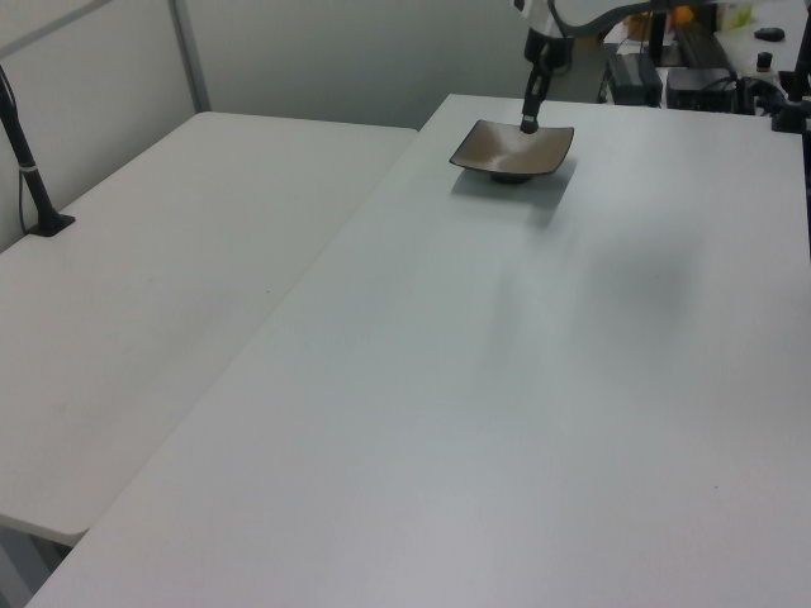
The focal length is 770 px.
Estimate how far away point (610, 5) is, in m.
1.027
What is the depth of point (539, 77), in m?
1.258
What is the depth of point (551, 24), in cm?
118.7
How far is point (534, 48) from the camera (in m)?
1.233
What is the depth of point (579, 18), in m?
1.053
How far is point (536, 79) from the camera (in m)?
1.259
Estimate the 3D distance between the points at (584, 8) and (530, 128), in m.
0.308
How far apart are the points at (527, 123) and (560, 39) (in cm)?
15.1
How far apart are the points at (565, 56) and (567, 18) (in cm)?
17.6
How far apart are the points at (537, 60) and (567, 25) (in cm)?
16.5
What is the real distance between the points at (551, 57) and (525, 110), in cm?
9.8
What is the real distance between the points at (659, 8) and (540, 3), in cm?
23.3
